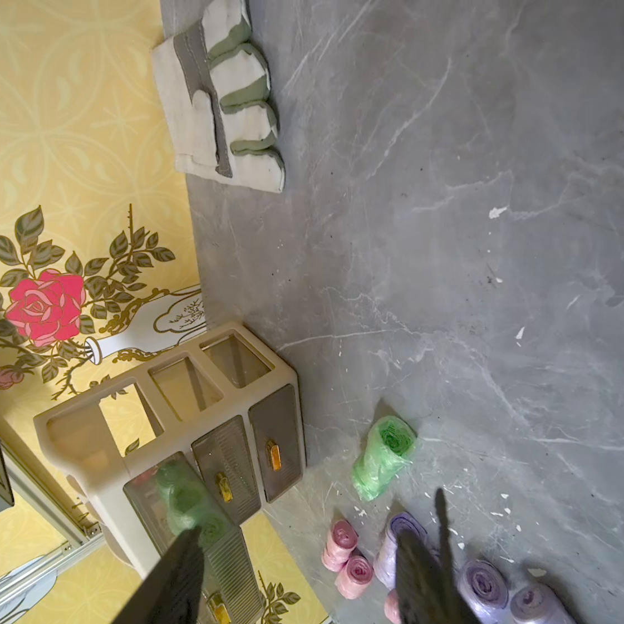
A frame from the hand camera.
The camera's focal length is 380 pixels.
Would going 0.4 meters forward leave the gripper's fingertips short of the green roll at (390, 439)? no
Is a rightward move of the green roll required to bring it in line with the stationary gripper? no
